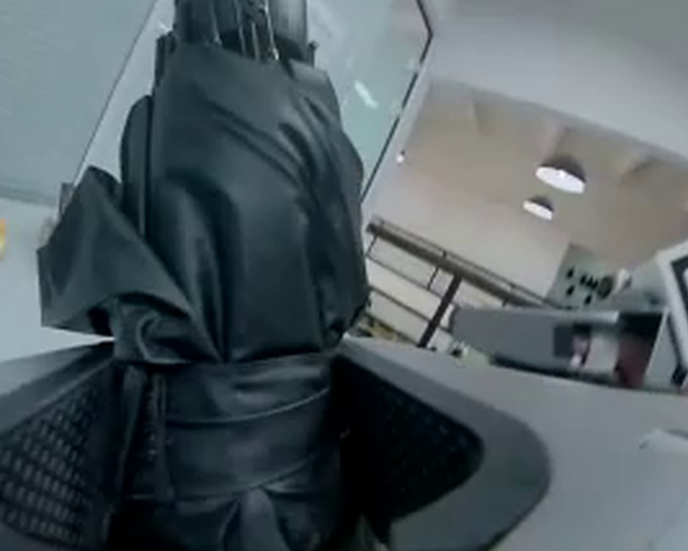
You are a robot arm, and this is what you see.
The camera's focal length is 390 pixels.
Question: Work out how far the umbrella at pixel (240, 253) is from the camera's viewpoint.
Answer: Roughly 0.08 meters.

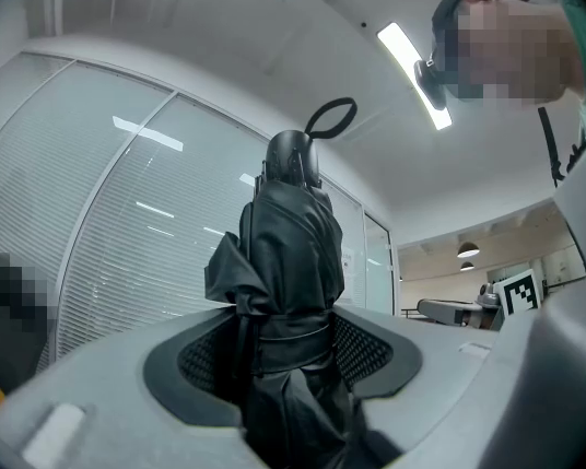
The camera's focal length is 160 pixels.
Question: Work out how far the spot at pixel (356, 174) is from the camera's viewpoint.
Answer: Roughly 2.26 meters.

